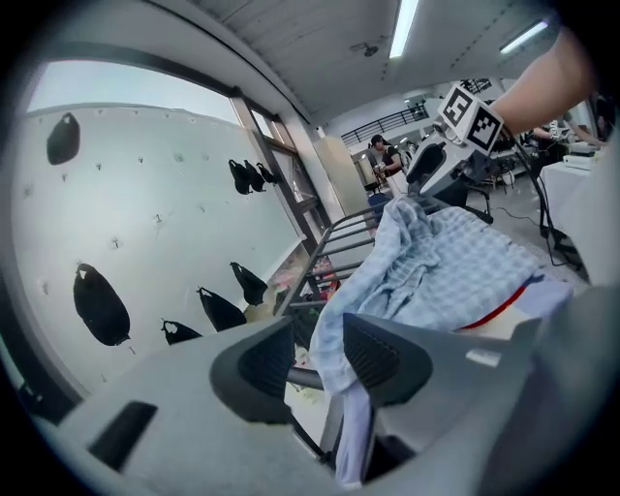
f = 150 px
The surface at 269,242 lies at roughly 1009 mm from the camera.
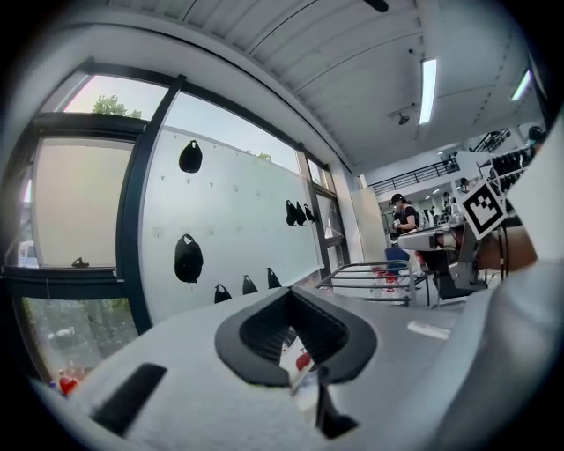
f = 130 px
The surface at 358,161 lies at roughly 3092 mm from the camera.
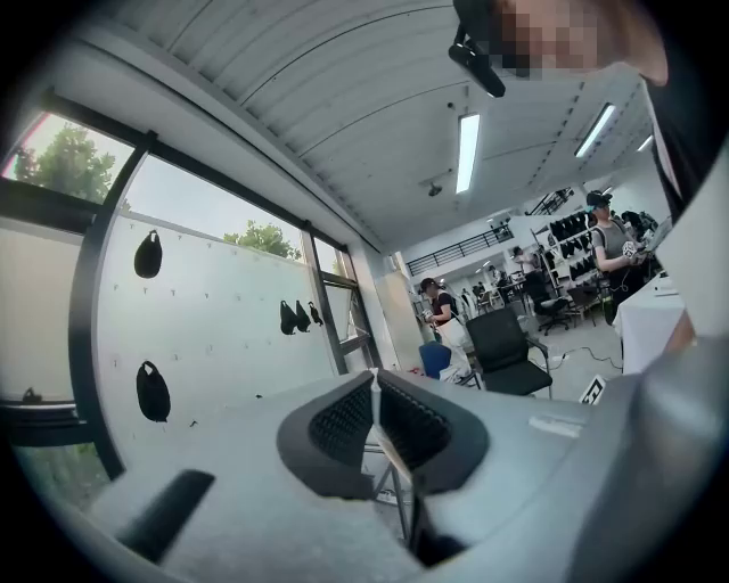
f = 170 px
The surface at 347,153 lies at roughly 1496 mm from the camera.
